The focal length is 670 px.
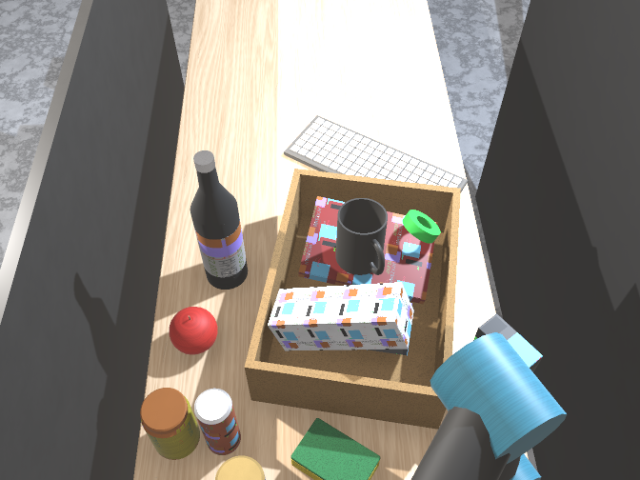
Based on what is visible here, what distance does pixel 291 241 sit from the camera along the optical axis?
3.975 ft

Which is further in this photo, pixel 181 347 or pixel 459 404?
pixel 181 347

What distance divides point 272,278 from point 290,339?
0.341 ft

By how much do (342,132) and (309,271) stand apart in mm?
396

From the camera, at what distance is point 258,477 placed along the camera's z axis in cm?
88.2

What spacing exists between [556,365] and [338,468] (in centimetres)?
99.3

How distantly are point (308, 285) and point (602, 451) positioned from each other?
0.82 m

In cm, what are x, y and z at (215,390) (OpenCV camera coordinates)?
(-14.7, 21.3, 94.3)

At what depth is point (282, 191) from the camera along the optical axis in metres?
1.34

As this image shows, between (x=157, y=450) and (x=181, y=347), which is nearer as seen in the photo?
(x=157, y=450)

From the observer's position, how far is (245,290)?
1200 mm

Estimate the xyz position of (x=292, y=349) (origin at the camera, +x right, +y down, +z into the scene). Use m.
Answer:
(-0.043, 0.172, 1.055)

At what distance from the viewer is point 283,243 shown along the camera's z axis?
3.656 feet

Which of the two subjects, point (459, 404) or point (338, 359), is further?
point (338, 359)

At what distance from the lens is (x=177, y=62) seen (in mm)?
1989

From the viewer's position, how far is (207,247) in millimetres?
1103

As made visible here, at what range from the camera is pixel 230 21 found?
167.8 centimetres

